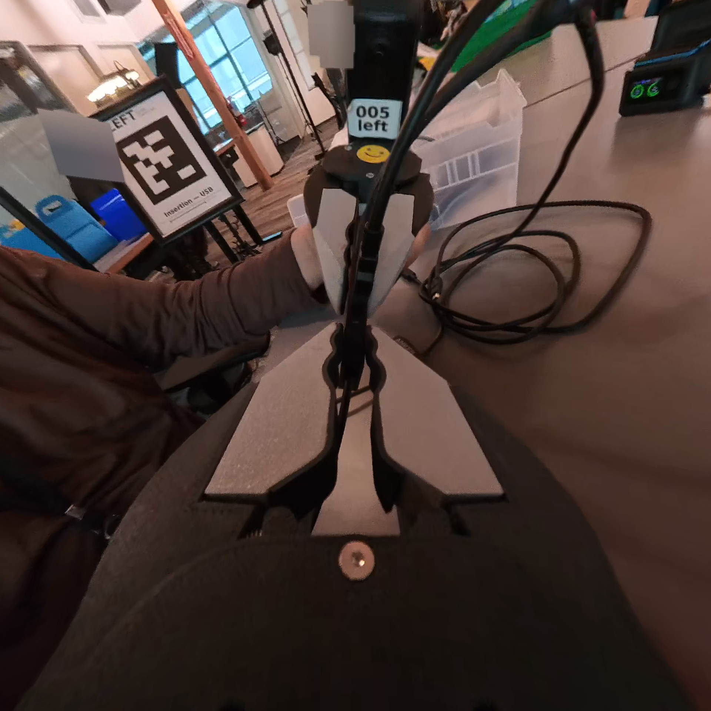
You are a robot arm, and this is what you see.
### How far away from the viewer does the plug at pixel 352,365 sit? Answer in a sentence.
I'd say 13.5 centimetres.

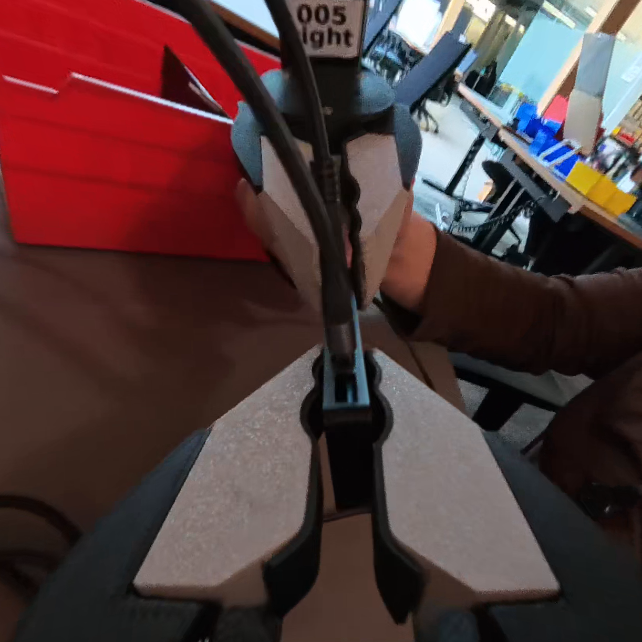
### How far away from the viewer does the slim black USB hub at pixel 347,431 sit? Answer in a sentence.
I'd say 9.3 centimetres.

